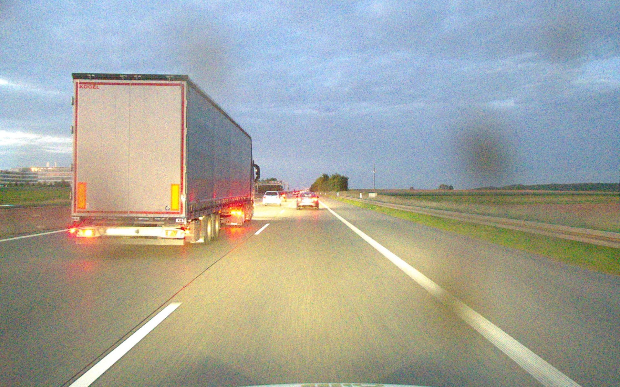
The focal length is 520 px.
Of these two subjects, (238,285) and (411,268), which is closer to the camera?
(238,285)

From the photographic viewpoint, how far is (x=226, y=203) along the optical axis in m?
17.4

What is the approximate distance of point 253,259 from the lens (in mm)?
11822

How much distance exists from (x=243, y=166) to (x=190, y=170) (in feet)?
32.9

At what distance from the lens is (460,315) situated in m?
6.50

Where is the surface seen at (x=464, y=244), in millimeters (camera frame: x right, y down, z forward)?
(4500, 1555, 15703)

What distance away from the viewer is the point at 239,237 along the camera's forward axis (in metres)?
17.2

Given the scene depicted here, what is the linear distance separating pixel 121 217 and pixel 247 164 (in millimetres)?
13893

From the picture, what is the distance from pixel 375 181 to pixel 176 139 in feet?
193

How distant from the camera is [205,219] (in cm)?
1412

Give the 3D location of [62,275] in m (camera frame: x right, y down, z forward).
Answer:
(-4.56, 1.47, 9.41)

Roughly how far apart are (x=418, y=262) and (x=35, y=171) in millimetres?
8088

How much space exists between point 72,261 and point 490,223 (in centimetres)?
1297

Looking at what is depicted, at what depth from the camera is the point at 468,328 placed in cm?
592

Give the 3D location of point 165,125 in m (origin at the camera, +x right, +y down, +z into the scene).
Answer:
(-2.95, -1.21, 10.27)

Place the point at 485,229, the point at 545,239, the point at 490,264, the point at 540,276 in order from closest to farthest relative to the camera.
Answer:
the point at 540,276, the point at 490,264, the point at 545,239, the point at 485,229

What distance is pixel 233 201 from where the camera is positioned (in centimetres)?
1906

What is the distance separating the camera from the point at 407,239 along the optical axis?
17257mm

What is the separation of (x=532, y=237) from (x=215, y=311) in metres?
11.2

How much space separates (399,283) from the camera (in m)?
8.82

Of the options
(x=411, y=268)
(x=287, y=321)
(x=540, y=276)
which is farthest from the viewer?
(x=411, y=268)

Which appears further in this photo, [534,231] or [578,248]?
[534,231]

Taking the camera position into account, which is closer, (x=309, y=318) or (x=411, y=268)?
(x=309, y=318)
